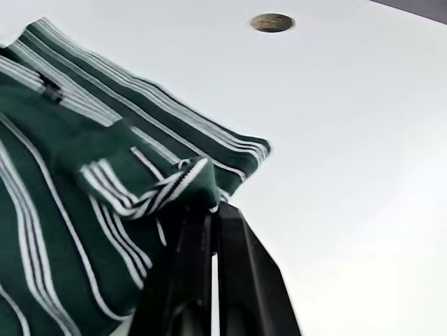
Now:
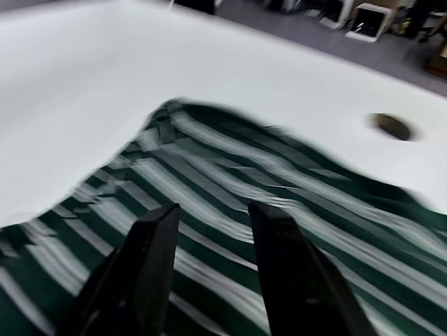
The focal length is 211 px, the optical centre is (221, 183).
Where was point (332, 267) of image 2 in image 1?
on the gripper
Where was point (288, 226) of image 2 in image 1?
on the gripper
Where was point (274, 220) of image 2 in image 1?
on the gripper
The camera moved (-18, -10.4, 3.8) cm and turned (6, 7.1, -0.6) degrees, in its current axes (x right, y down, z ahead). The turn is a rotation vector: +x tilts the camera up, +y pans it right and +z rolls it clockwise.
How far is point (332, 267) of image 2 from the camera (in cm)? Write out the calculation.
Match in image 1: it moves with the camera, so can't triangulate
Depth ≈ 6.1 cm
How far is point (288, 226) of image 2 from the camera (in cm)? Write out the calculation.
Match in image 1: it moves with the camera, so can't triangulate
Depth ≈ 7.1 cm
